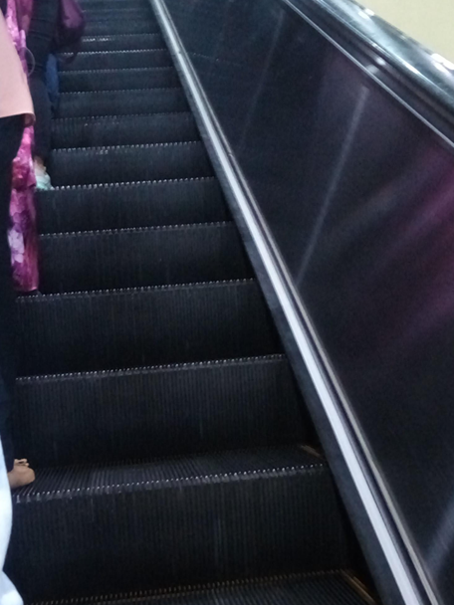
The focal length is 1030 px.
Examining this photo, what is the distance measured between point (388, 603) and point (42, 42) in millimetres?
2787

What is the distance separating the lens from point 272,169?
351 cm

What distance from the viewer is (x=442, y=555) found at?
73.9 inches

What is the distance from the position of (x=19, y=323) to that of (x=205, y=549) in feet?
3.56

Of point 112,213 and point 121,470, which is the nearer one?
point 121,470

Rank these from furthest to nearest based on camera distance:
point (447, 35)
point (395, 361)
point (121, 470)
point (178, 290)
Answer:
1. point (447, 35)
2. point (178, 290)
3. point (121, 470)
4. point (395, 361)

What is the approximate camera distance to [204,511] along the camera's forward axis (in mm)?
2391

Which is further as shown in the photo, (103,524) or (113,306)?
(113,306)

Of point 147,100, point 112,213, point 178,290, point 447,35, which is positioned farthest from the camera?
point 447,35

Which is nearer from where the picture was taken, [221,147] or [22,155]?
[22,155]

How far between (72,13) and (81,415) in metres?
1.97

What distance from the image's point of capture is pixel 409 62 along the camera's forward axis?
7.66 ft

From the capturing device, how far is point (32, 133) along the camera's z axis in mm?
3463

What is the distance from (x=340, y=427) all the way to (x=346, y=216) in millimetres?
559

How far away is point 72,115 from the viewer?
17.1 ft

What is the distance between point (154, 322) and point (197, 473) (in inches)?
30.6

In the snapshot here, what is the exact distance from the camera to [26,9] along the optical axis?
312cm

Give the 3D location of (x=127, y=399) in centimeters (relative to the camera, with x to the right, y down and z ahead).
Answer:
(-27, 26, 283)

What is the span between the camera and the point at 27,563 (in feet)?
7.58

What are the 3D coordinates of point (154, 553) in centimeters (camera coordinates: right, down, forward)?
(-16, 57, 237)

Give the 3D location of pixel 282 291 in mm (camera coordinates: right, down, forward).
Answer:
(166, -36, 3118)

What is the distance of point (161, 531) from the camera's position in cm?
237

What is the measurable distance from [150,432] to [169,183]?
1513 mm
